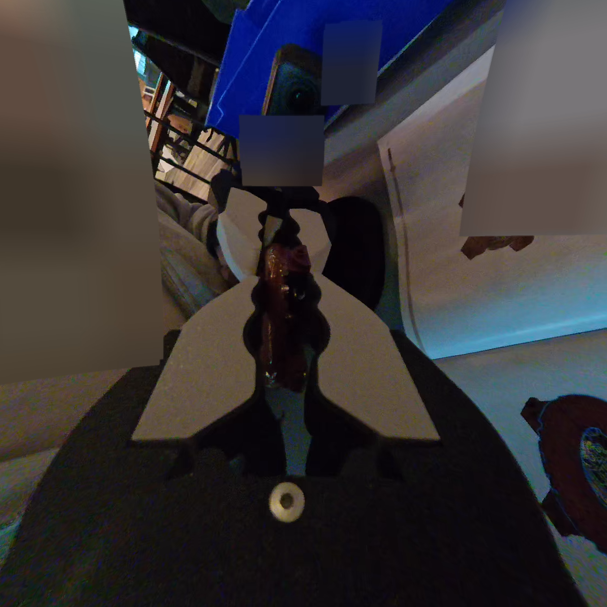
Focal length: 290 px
Query: Work out how far the spot at (581, 562) is from the camera's viewpoint.
(A) 23.2 cm
(B) 5.8 cm
(C) 11.6 cm
(D) 2.9 cm
Result: C
Query: Estimate how far from the lens the spot at (217, 284) is.
(A) 96.7 cm
(B) 54.1 cm
(C) 172.9 cm
(D) 30.2 cm
Result: D
Query: depth of the spot at (570, 364)
(A) 20.6 cm
(B) 13.1 cm
Result: B
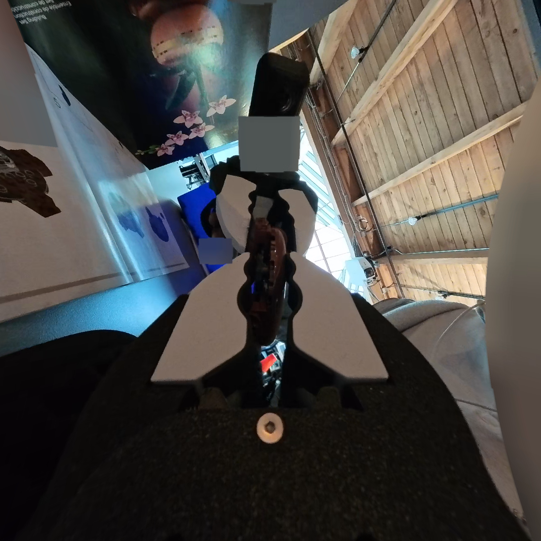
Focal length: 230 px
Query: Work out how far the spot at (188, 93) is from the camera's viewpoint.
(A) 24.5 cm
(B) 12.0 cm
Result: A
Query: Estimate how far from the lens the spot at (59, 23) is.
(A) 15.2 cm
(B) 8.8 cm
(C) 26.4 cm
Result: A
Query: depth of the spot at (385, 87)
(A) 149.3 cm
(B) 617.1 cm
(C) 303.6 cm
(D) 73.5 cm
Result: C
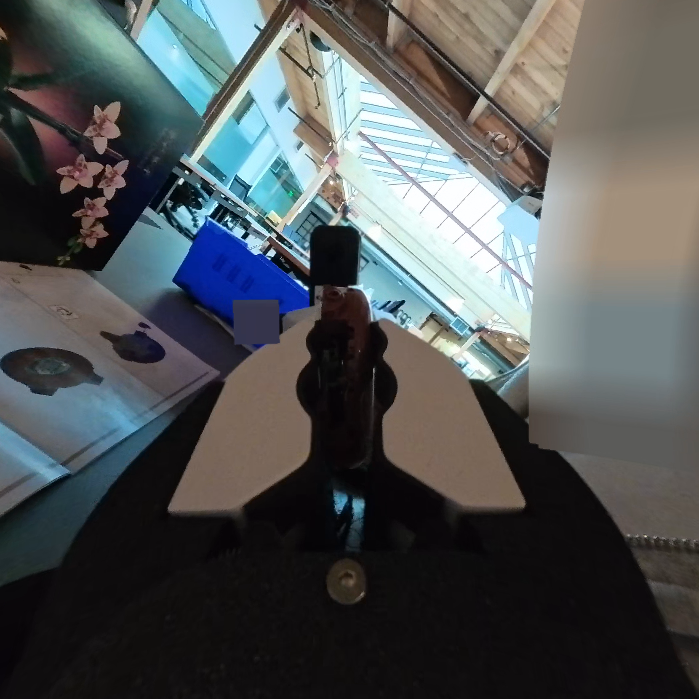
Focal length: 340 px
Query: Work out how far the spot at (435, 52) is from the camera's viewpoint.
(A) 222.3 cm
(B) 334.2 cm
(C) 502.2 cm
(D) 147.9 cm
Result: B
Query: Estimate how far from the lens the spot at (390, 398) is.
(A) 4.5 cm
(B) 21.3 cm
(C) 9.8 cm
Result: C
Query: depth of the spot at (110, 493)
(A) 24.9 cm
(B) 12.9 cm
(C) 6.7 cm
(D) 48.2 cm
Result: C
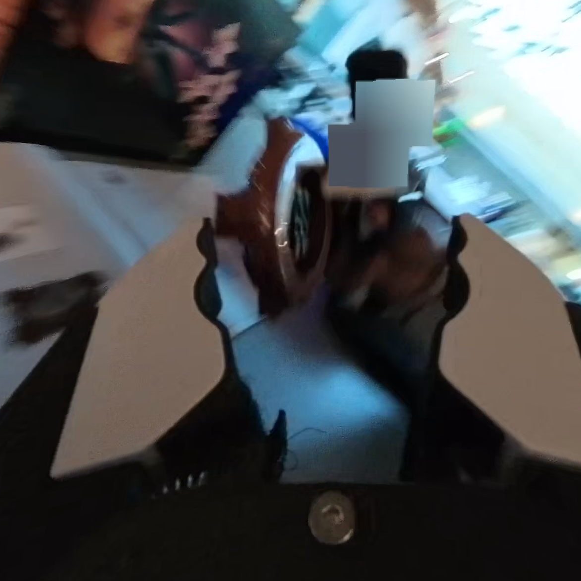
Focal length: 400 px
Query: Work out how far the spot at (229, 45) is from the camera's viewpoint.
(A) 61.5 cm
(B) 117.3 cm
(C) 32.3 cm
(D) 16.9 cm
Result: C
Query: Estimate how far from the lens the spot at (526, 54) is.
(A) 402.8 cm
(B) 756.1 cm
Result: A
Query: depth of the spot at (440, 229)
(A) 55.7 cm
(B) 27.6 cm
(C) 112.7 cm
(D) 227.9 cm
Result: B
